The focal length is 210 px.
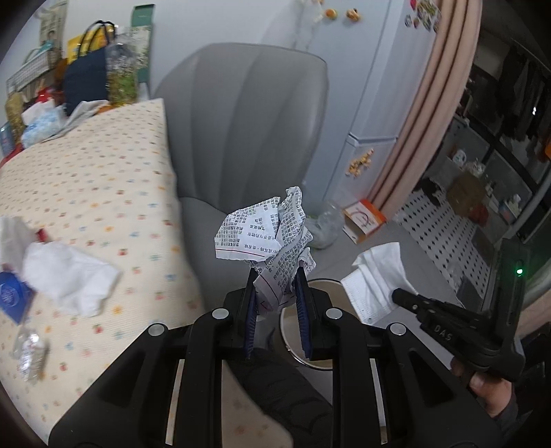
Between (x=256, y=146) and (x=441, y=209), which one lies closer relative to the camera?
(x=256, y=146)

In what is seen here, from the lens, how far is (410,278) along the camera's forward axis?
1079 millimetres

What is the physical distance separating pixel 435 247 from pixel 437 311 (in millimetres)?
1608

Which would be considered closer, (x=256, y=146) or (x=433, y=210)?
(x=256, y=146)

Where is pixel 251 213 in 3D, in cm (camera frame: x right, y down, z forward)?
(-1.3, -0.4, 12.0)

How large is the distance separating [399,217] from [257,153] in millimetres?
1427

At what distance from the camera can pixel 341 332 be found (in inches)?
2.52

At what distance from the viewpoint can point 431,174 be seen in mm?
2061

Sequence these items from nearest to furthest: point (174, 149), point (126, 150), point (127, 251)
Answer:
point (127, 251) < point (126, 150) < point (174, 149)

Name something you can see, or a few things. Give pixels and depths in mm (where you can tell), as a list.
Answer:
- white tissue (65, 276)
- dotted tablecloth (93, 179)
- grey chair (248, 131): 446 mm
- clear wrapper (29, 348)
- mask (375, 276): 236 mm
- crumpled printed paper (267, 234): 113 mm

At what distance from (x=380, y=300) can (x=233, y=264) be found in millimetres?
359

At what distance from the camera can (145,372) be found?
0.135 feet

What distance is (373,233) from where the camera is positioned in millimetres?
1255

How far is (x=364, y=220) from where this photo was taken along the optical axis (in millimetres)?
1181

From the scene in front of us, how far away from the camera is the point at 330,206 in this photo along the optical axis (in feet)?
3.031

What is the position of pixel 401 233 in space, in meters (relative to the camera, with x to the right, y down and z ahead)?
(0.909, 0.092, 1.330)

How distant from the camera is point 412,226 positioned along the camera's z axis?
1413 mm

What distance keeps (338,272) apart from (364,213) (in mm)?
424
